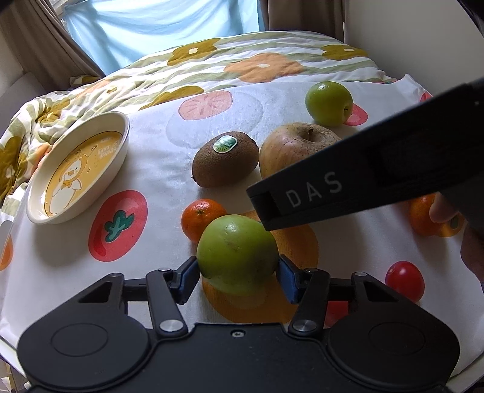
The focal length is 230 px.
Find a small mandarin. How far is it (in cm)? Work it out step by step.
Location: (201, 216)
Edges: (184, 233), (216, 201)
Size in pixels = √((216 - 184)² + (233 - 201)²) = 45 px
True size ≈ 3.5 cm
Depth = focal length · true size / size in pixels = 230 · 3.5 / 45 = 17.9 cm
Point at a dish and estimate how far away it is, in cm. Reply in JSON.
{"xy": [76, 169], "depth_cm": 27.0}
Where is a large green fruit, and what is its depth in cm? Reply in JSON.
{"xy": [237, 254], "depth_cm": 12.0}
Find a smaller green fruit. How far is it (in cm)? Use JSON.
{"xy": [329, 103], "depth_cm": 20.7}
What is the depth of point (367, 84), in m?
0.283
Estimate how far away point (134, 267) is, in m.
0.183
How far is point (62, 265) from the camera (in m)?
0.194
